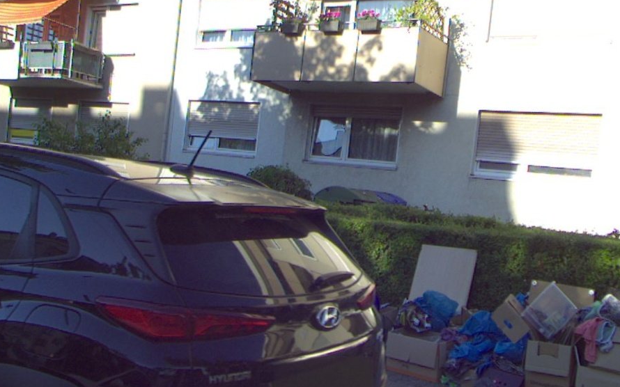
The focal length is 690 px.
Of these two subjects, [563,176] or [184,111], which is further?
[184,111]

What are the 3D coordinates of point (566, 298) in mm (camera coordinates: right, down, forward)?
(2249, 882, 5910)

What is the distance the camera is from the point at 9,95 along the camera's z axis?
917 inches

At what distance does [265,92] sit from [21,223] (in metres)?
15.1

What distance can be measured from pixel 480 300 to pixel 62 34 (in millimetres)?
18747

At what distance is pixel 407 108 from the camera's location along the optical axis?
598 inches

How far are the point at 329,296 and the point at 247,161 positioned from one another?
15.1m

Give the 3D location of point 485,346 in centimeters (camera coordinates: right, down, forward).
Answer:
(151, 127, 582)

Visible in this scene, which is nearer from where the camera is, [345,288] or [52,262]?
[52,262]

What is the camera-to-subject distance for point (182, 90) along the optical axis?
19052 millimetres

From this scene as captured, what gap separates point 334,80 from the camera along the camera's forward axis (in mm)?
14509

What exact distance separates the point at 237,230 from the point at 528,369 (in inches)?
154

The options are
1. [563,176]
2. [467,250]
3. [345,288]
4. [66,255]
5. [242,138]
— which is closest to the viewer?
[66,255]

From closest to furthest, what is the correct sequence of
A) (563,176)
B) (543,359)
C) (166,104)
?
(543,359)
(563,176)
(166,104)

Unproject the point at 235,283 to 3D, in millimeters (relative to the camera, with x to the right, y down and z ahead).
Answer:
(-281, 329, 2590)

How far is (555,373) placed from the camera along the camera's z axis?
5.27 metres

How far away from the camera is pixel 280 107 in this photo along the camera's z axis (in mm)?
17163

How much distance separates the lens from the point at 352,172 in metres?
15.9

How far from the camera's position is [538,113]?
45.0 feet

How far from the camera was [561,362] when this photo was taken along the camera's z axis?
527 cm

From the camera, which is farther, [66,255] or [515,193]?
[515,193]

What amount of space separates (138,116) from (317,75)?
285 inches

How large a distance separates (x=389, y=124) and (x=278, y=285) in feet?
45.3
